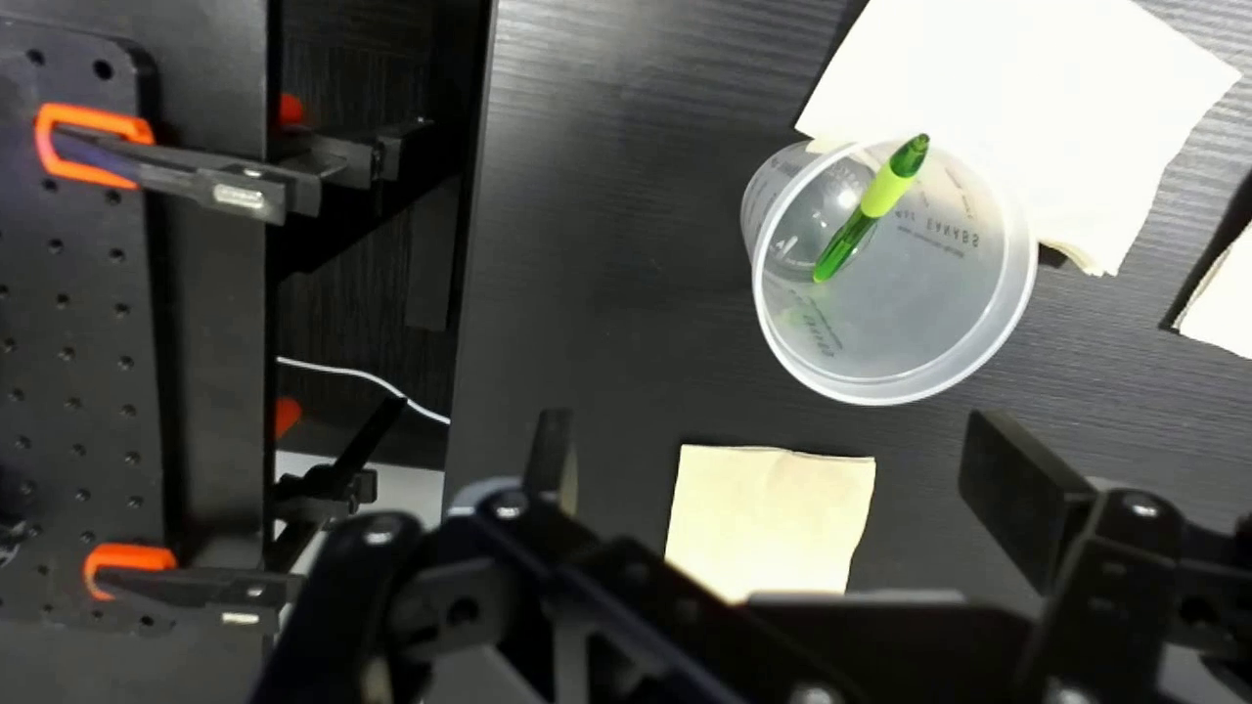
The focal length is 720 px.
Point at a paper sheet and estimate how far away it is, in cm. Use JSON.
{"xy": [773, 518], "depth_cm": 39.8}
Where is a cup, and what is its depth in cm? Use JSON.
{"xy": [880, 390], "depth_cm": 25.1}
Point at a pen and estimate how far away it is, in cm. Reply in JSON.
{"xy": [872, 208], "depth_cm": 25.0}
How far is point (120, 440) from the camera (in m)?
0.343
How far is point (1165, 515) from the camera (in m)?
0.112
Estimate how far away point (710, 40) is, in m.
0.311
